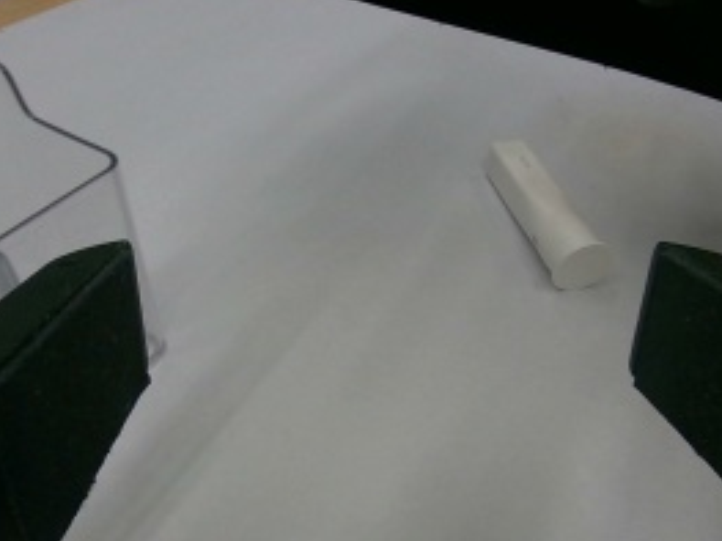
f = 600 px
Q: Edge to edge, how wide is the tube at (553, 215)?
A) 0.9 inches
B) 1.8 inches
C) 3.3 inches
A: A)
